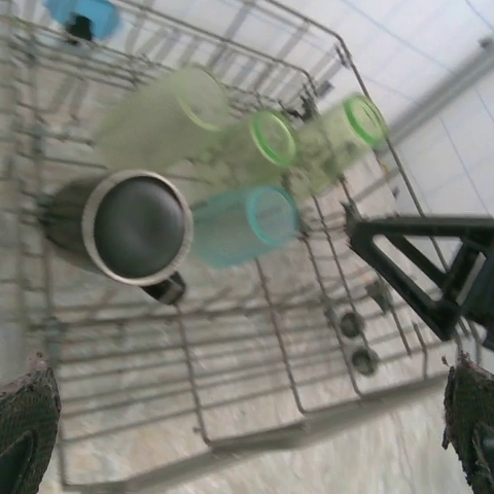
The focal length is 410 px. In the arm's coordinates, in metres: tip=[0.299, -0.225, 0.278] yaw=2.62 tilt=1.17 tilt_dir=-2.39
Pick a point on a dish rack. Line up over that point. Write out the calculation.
Dish rack: pixel (245, 371)
Going straight down, the gripper lands at: (35, 474)
Gap right in the picture ≈ 0.175 m
Gap up in the picture ≈ 0.103 m
Picture right, in the arm's axes = (cos(yaw), sin(yaw)) = (cos(2.62), sin(2.62)) = (-0.867, 0.498)
Picture up, in the arm's axes = (-sin(yaw), cos(yaw)) = (-0.498, -0.867)
Move = gap right × picture right + gap up × picture up = 0.175 × (-0.867, 0.498) + 0.103 × (-0.498, -0.867) = (-0.203, -0.002) m
Goal = tip + move = (0.299, -0.225) + (-0.203, -0.002) = (0.096, -0.227) m
Length of the move = √((-0.203)² + (-0.002)²) = 0.203 m
Lined up before moving (within 0.02 m)? 0.203 ≥ 0.02, so no
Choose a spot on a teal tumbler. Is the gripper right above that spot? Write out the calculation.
Teal tumbler: pixel (241, 225)
Going straight down, the gripper lands at: (35, 474)
Gap right in the picture ≈ 0.096 m
Gap up in the picture ≈ 0.187 m
Picture right, in the arm's axes = (cos(yaw), sin(yaw)) = (cos(2.62), sin(2.62)) = (-0.867, 0.498)
Picture up, in the arm's axes = (-sin(yaw), cos(yaw)) = (-0.498, -0.867)
Move = gap right × picture right + gap up × picture up = 0.096 × (-0.867, 0.498) + 0.187 × (-0.498, -0.867) = (-0.176, -0.114) m
Goal = tip + move = (0.299, -0.225) + (-0.176, -0.114) = (0.123, -0.339) m
Length of the move = √((-0.176)² + (-0.114)²) = 0.210 m
Lined up (within 0.02 m)? 0.210 ≥ 0.02, so no
